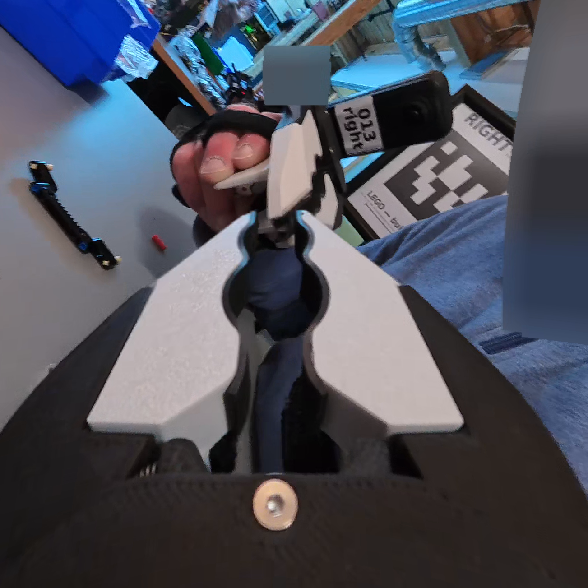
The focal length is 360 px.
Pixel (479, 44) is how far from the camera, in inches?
146.3 in
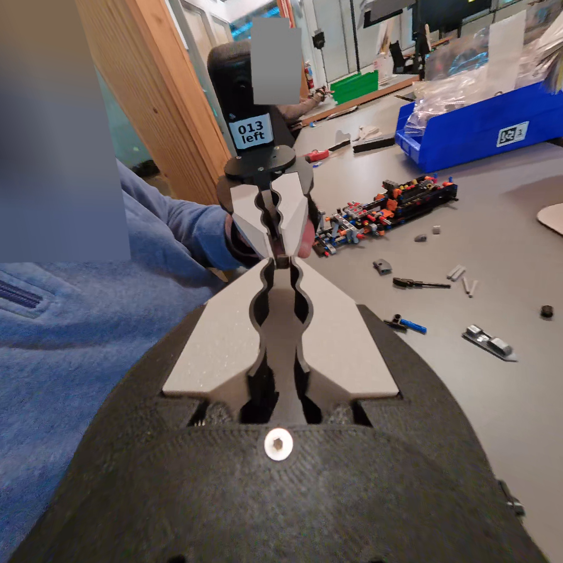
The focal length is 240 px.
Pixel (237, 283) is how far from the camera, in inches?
4.2 in
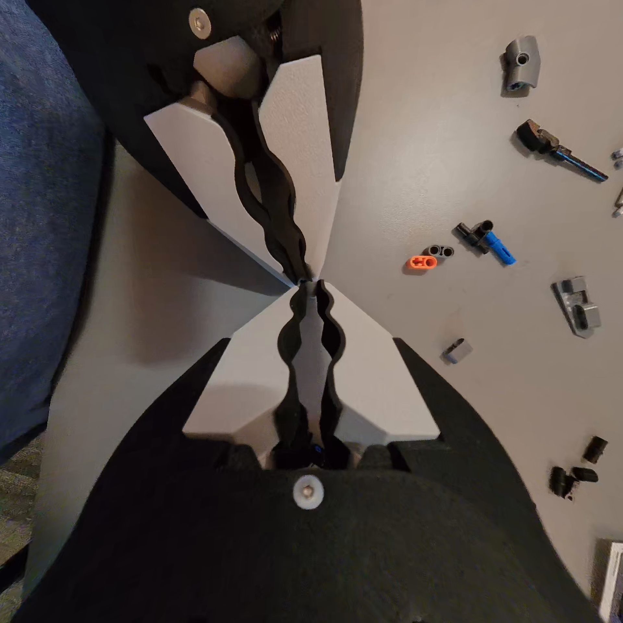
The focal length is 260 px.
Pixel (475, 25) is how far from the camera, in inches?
6.1 in
